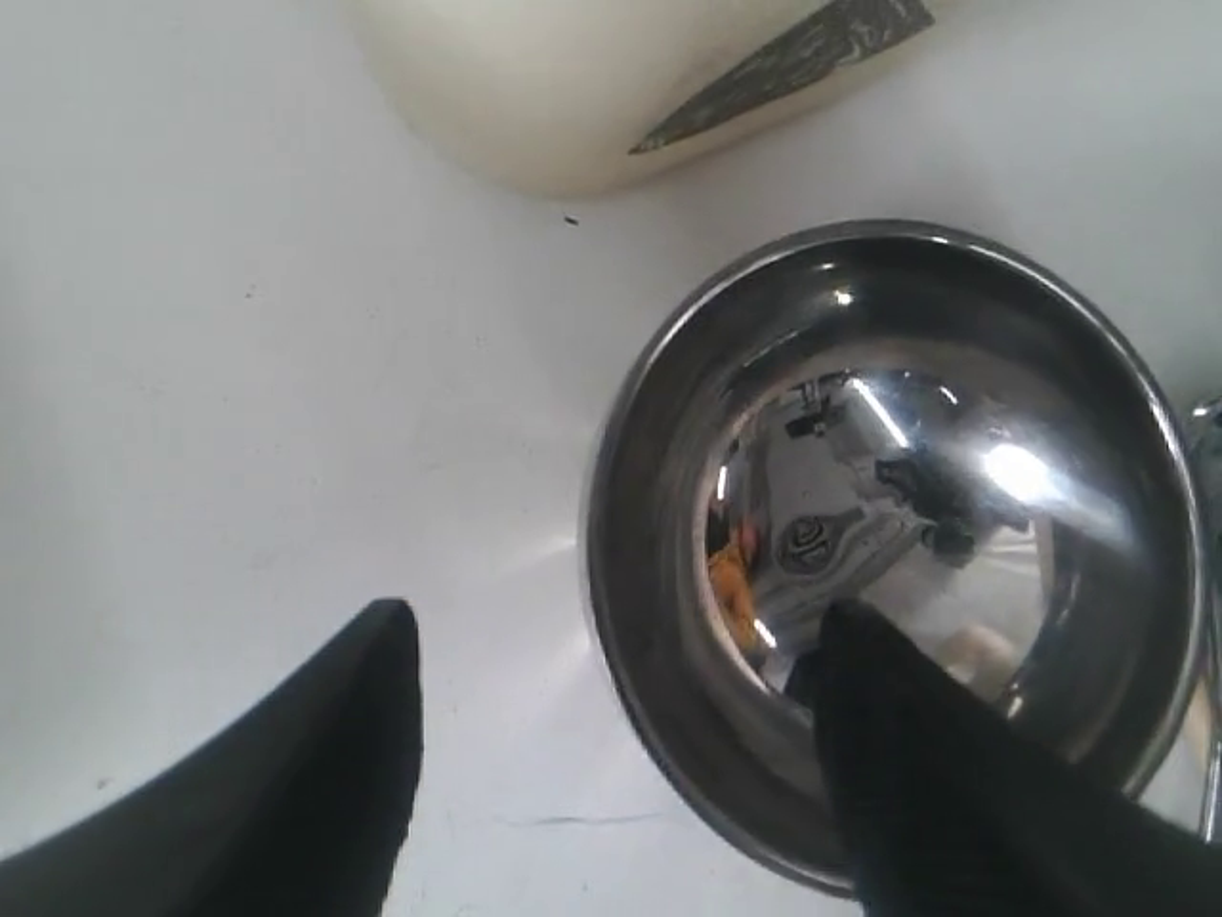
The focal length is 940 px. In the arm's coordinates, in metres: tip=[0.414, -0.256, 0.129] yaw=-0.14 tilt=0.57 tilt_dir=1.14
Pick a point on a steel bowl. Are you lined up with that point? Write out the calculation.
Steel bowl: at (884, 411)
Spot straight below the gripper: (530, 630)
Offset right in the picture ≈ 0.065 m
Offset up in the picture ≈ 0.047 m
Picture right, in the arm's axes = (cos(yaw), sin(yaw)) = (cos(-0.14), sin(-0.14)) = (0.990, -0.140)
Picture up, in the arm's axes = (-sin(yaw), cos(yaw)) = (0.140, 0.990)
Move = offset right × picture right + offset up × picture up = 0.065 × (0.990, -0.140) + 0.047 × (0.140, 0.990) = (0.071, 0.037) m
Goal = tip + move = (0.414, -0.256) + (0.071, 0.037) = (0.485, -0.219) m
Distance to move = √(0.071² + 0.037²) = 0.080 m
Lined up (within 0.02 m)? 0.080 ≥ 0.02, so no
